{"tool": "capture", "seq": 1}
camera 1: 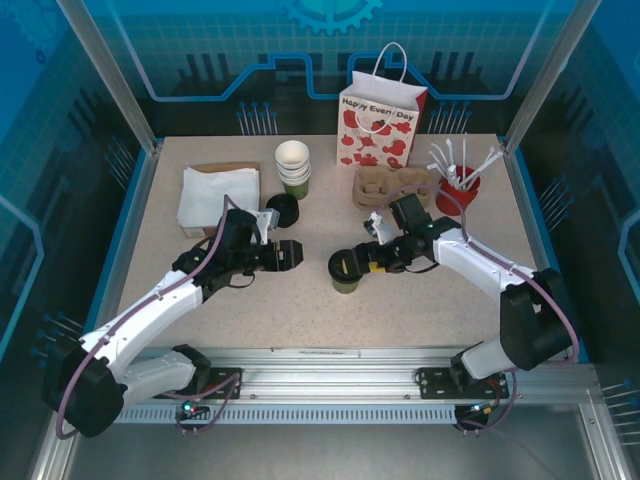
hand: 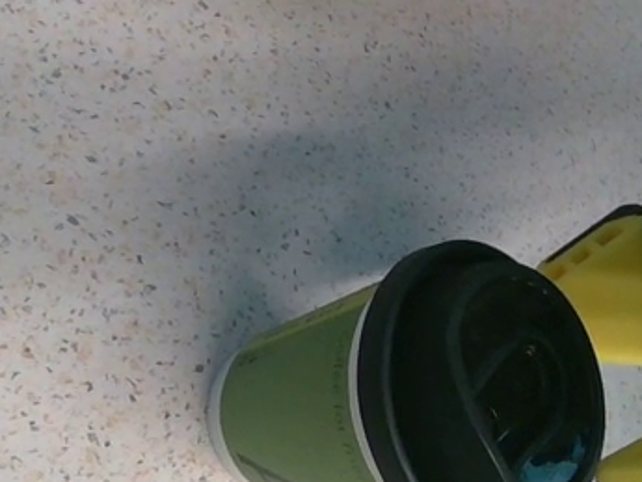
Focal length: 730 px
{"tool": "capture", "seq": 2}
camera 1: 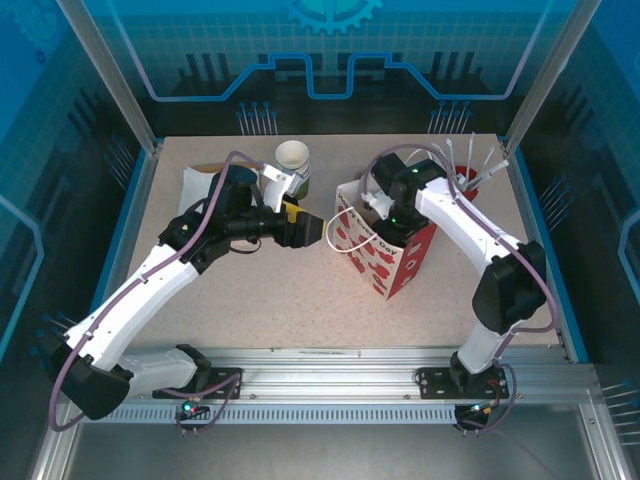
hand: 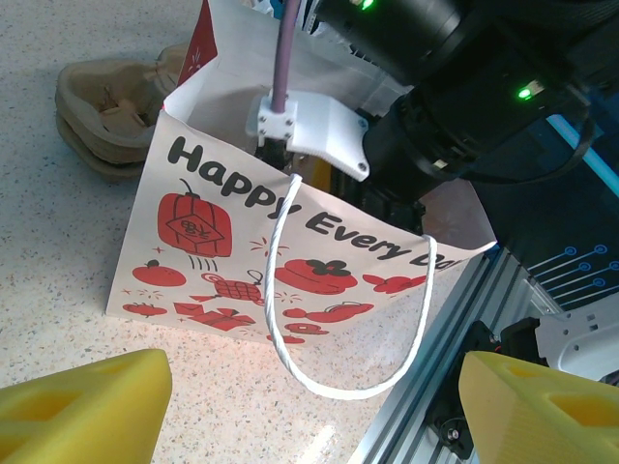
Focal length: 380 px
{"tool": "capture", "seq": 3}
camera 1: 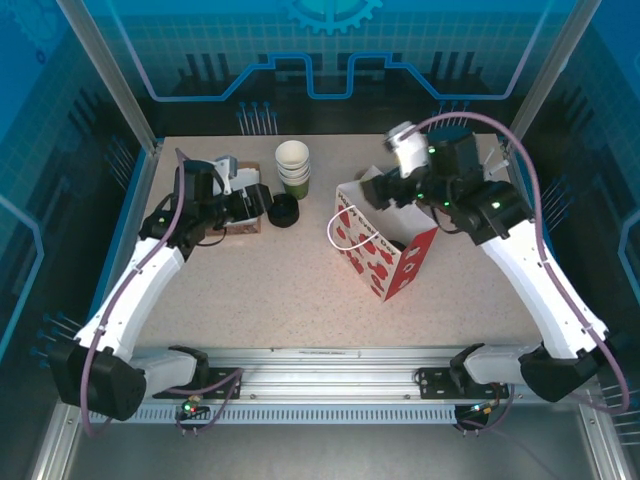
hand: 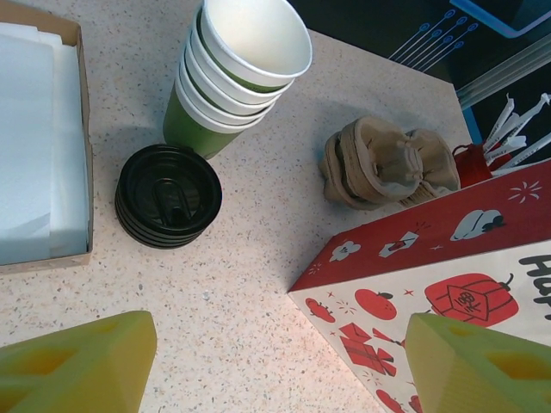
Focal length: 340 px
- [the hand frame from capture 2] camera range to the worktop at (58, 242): 358 mm
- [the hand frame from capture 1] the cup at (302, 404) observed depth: 215 mm
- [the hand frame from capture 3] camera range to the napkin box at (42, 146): 279 mm
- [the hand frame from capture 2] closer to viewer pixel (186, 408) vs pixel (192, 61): pixel (192, 61)
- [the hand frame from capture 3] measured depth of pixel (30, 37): 293 mm
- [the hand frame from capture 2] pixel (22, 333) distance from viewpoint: 313 mm
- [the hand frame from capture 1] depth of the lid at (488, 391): 198 mm
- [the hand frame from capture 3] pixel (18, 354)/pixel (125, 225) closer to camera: pixel (18, 354)
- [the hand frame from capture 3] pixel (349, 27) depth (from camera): 579 mm
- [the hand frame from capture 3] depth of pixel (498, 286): 214 mm
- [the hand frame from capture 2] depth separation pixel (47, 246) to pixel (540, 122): 246 mm
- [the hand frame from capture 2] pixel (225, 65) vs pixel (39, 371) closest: pixel (225, 65)
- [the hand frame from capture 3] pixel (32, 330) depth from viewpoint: 259 mm
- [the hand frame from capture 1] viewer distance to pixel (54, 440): 233 mm
